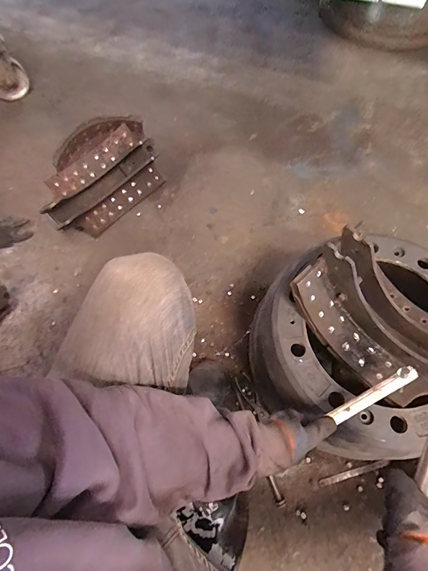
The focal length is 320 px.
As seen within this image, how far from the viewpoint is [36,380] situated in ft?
0.91

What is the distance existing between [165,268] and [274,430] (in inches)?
10.53

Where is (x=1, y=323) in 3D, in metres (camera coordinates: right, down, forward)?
(-0.602, 0.109, 0.904)

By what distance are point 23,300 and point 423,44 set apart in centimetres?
185.4

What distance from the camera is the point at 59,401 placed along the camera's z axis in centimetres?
28.1

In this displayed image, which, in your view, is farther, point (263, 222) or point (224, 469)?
point (263, 222)

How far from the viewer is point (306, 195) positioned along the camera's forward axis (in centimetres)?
103.2

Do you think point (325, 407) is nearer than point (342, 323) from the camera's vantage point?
Yes

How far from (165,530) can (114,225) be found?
828 mm

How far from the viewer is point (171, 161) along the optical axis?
3.515ft

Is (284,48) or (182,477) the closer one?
(182,477)

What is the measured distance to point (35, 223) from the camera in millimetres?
1071

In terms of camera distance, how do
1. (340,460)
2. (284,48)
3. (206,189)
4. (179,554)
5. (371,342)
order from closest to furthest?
(179,554), (371,342), (340,460), (206,189), (284,48)

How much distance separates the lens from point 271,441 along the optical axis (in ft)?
1.40

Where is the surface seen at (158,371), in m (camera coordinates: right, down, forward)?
(-0.071, 0.108, 0.404)

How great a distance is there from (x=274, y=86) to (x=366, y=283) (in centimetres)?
101.8

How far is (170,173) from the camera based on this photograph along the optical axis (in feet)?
3.47

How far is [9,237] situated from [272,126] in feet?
3.14

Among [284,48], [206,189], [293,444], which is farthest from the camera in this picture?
[284,48]

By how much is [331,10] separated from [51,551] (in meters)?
2.03

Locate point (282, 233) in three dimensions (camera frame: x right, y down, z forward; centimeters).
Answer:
(21.1, -16.0, 97.8)

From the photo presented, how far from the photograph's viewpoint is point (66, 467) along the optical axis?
0.27 m

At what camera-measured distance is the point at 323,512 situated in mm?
697
